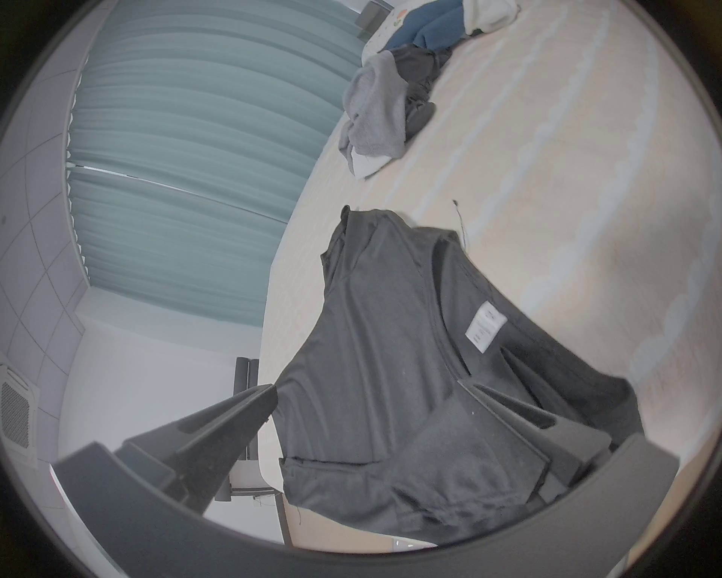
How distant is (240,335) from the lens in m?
2.335

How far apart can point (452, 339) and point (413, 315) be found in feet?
0.155

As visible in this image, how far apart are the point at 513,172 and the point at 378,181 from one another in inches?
9.03

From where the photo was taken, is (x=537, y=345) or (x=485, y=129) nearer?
(x=537, y=345)

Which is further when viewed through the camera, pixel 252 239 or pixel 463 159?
pixel 252 239

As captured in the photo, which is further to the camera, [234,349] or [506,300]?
[234,349]

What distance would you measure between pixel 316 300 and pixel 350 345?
192mm

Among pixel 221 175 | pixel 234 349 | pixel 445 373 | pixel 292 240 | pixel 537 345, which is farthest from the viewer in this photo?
pixel 234 349

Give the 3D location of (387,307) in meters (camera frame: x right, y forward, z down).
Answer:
(0.031, 0.219, 0.021)

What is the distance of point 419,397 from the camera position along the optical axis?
15.5 centimetres

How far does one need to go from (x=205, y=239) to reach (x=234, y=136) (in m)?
0.978

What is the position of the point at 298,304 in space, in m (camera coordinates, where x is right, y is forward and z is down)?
(-0.179, 0.547, 0.044)

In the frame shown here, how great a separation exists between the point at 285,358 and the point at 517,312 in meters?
0.570

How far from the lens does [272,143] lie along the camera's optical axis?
1.136 metres

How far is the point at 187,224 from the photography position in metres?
1.338

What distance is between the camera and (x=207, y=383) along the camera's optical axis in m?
1.805

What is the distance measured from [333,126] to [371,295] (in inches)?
59.24

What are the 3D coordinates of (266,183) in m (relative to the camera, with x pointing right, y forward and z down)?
(-0.744, 1.342, -0.829)

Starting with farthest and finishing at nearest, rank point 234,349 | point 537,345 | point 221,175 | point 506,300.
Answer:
point 234,349
point 221,175
point 506,300
point 537,345

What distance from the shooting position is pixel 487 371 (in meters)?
0.113

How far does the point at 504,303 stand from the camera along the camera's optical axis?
0.386 ft

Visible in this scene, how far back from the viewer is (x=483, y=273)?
0.139 meters

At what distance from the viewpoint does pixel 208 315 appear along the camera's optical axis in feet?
7.078
